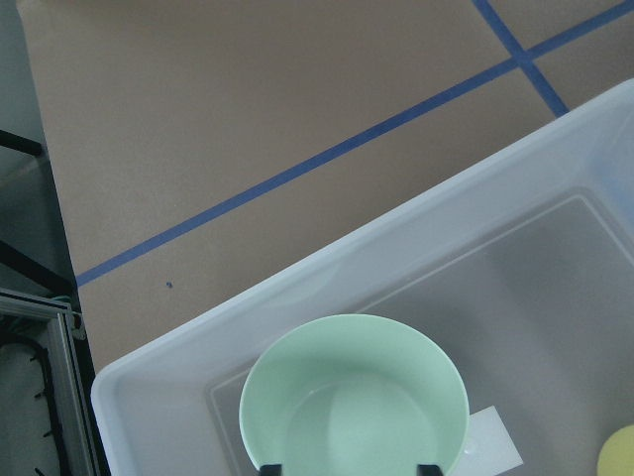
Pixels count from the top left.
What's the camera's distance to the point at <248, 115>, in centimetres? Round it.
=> About 39 cm
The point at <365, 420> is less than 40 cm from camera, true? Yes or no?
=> Yes
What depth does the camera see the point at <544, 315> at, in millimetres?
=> About 288 mm
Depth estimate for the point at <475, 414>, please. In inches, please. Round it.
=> About 11 in
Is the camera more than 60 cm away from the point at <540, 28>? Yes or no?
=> No
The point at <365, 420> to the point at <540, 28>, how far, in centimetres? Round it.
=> About 31 cm
